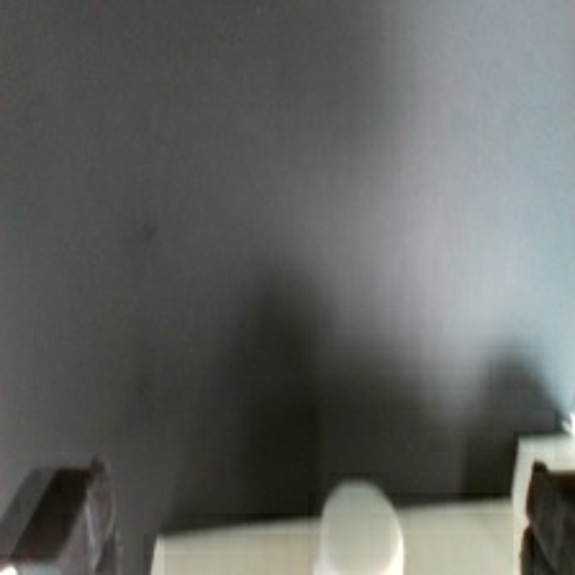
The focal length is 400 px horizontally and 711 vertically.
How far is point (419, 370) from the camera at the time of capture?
0.418ft

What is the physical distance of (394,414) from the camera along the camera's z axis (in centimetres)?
13.1

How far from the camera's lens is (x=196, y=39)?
0.099 m

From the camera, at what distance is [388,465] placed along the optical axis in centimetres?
13.5

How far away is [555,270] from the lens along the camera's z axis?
0.122 meters

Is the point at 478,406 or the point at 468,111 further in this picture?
the point at 478,406

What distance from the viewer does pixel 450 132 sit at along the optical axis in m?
0.110

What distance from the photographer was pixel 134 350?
11.8cm

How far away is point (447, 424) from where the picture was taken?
0.436ft

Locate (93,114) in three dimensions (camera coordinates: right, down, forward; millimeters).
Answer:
(-49, -24, 102)

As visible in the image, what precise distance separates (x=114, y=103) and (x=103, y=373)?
4.5 centimetres

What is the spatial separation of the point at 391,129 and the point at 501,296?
4.7 centimetres

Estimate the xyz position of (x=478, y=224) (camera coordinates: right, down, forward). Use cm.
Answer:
(5.4, -0.9, 11.7)

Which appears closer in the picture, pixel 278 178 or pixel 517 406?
pixel 278 178

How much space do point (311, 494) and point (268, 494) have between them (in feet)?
0.048

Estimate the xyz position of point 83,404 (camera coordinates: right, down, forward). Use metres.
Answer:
(-0.062, 0.020, 0.121)

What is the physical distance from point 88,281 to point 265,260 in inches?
1.92

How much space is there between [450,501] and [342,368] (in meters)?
0.051

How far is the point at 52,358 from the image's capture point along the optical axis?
11.7cm

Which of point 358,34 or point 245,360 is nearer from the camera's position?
point 358,34

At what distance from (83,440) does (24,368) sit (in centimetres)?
2.0
